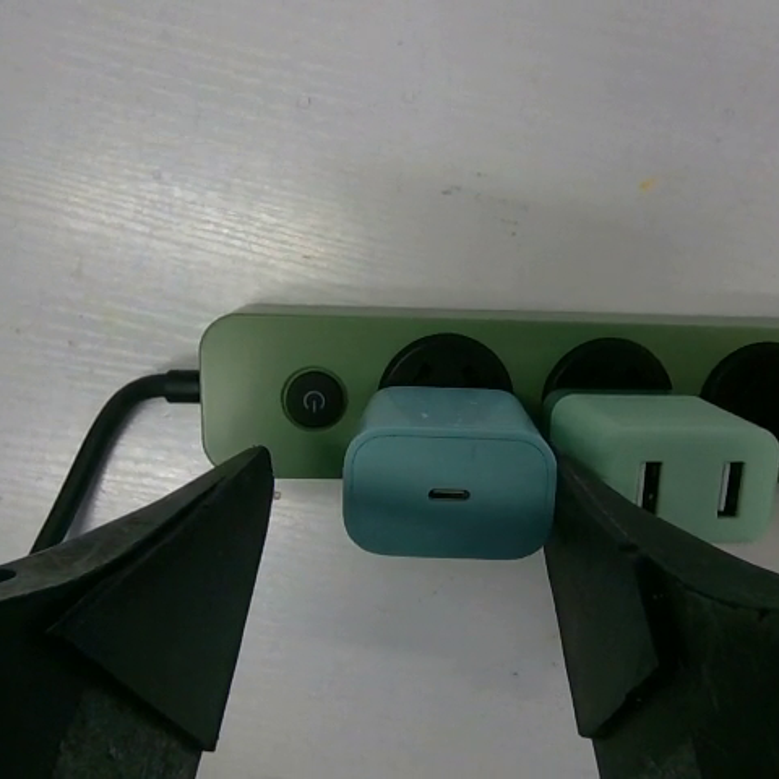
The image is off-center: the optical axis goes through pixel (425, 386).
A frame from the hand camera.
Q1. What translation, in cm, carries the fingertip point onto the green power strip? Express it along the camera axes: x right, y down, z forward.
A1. (3.2, -2.9, 1.7)

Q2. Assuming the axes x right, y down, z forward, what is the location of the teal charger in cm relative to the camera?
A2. (0.4, 1.5, 12.2)

